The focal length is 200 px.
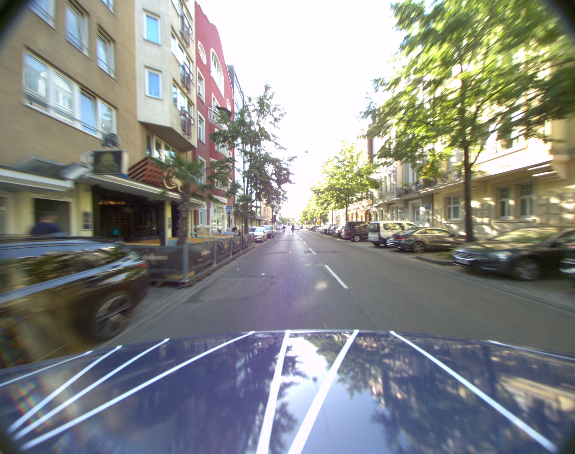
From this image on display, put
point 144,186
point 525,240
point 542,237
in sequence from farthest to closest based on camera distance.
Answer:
point 144,186
point 525,240
point 542,237

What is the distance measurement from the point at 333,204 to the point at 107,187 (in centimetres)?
2601

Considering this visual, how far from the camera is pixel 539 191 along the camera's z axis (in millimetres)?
9958

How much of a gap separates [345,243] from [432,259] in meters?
9.59

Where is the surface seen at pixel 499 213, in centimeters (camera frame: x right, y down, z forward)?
(1266, -96, 1215)

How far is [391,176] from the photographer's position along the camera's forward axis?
23.7m

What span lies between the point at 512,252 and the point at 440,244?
5403mm

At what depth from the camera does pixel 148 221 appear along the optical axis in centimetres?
1454

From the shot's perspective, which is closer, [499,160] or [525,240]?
[525,240]

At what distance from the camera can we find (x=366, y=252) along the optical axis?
12.4m

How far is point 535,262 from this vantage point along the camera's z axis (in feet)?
17.6

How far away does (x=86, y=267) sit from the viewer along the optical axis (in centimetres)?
266

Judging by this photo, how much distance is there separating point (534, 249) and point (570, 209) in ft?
22.7

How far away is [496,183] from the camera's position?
39.6ft

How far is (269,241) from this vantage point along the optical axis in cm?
2221

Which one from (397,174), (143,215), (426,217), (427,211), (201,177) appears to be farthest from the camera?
(397,174)

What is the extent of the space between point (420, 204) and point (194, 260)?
21.0 meters

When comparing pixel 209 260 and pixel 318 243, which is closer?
pixel 209 260

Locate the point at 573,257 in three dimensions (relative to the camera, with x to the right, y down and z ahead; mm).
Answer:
(5718, 569, 4047)

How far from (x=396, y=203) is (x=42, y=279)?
82.7 feet

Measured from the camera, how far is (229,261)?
873cm

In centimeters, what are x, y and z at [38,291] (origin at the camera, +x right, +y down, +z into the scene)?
(-319, 79, 258)

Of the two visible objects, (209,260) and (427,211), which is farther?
(427,211)
